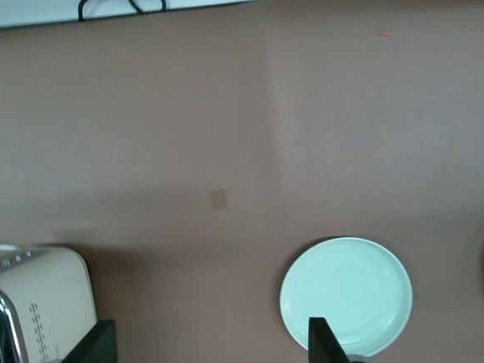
Give me the side offset to the toaster located at (x=29, y=303), measured from the fingertips. (Unit: cm)
left: 23.2
gripper pushed 16 cm where it points... still short of the toaster located at (x=29, y=303)? (Y/N)
Y
